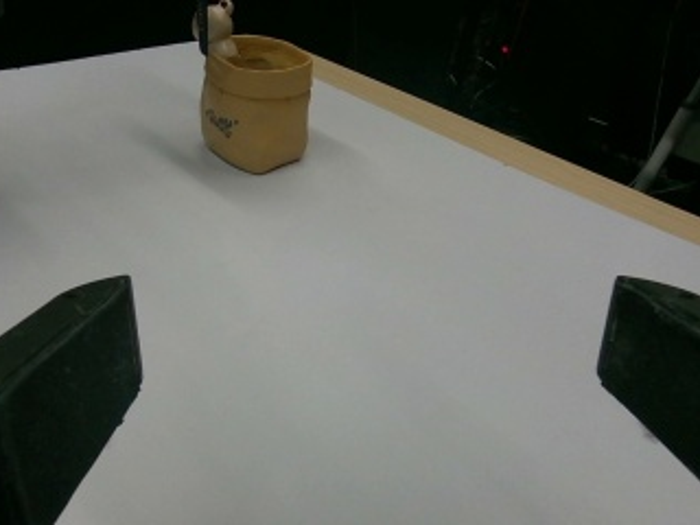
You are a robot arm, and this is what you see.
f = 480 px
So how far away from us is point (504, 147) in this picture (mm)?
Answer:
479 millimetres
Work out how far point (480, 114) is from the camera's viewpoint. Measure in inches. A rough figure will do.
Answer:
74 inches
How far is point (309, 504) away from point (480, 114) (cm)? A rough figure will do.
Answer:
190 centimetres
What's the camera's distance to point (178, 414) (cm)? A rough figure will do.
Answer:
19 centimetres
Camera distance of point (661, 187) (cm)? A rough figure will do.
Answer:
160 centimetres
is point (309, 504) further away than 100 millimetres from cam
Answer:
yep
